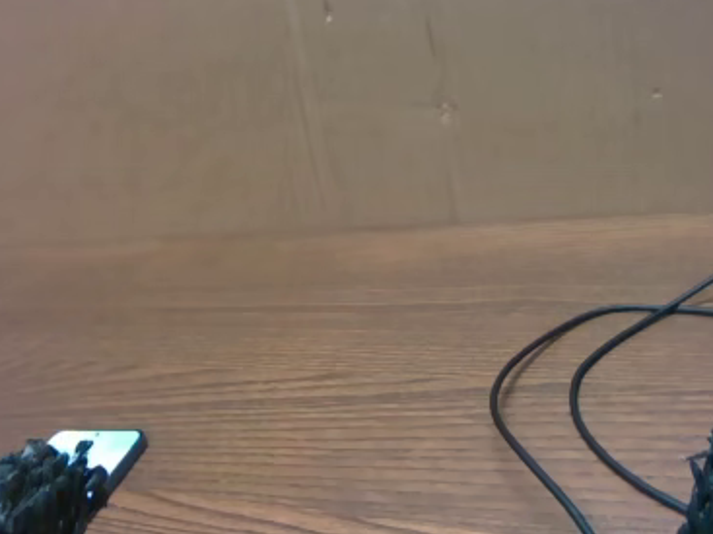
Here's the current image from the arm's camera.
Figure out the depth difference between the spot at pixel (292,63) and the closer spot at pixel (509,315)
Give it in cm. Roughly is fine. Just the number.
16
As seen in the photo, which lies farther from the camera: the spot at pixel (432,418) or the cardboard wall near (418,57)?
cardboard wall near (418,57)
Camera distance of the spot at pixel (304,300), in cm? Roughly is fine. Just the number.
57
Let me know the depth of the spot at pixel (32,406). Give it in cm. Roughly is fine. Just the number.
51
Estimate the camera's range to the spot at pixel (589,212). Give it in cm. Roughly is fine. Just the number.
60
The spot at pixel (661,113) is how far from the camera, in cm? Roughly is fine. Just the number.
54
